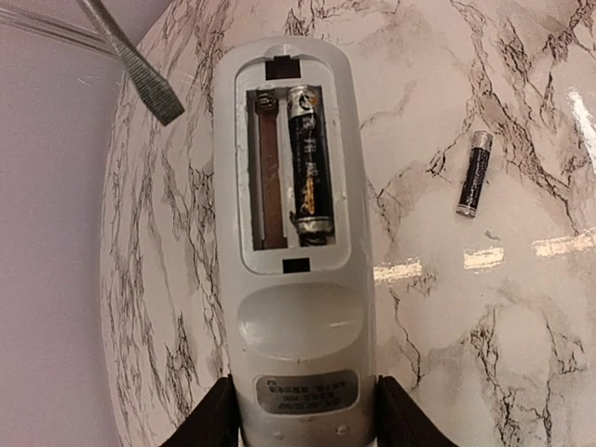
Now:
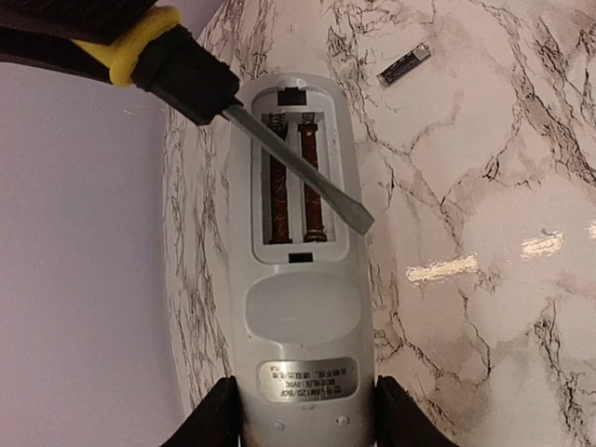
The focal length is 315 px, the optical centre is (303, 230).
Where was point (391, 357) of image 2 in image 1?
hidden
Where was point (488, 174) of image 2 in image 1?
[432, 169]
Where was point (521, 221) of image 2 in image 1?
[464, 221]
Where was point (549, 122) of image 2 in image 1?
[505, 121]
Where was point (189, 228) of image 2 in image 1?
[126, 206]
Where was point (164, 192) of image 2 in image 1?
[107, 167]
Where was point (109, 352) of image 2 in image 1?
[38, 331]
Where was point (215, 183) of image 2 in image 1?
[155, 162]
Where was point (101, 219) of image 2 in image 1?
[41, 190]
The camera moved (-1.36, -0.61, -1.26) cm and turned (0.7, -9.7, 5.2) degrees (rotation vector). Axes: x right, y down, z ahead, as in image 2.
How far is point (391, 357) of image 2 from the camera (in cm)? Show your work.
Match in image 1: hidden, so can't triangulate
Depth by eye: about 19.5 cm
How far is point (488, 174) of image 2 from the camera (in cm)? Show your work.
Match in image 1: (432, 169)
Lens distortion: too large to triangulate
Depth by eye: about 15.3 cm
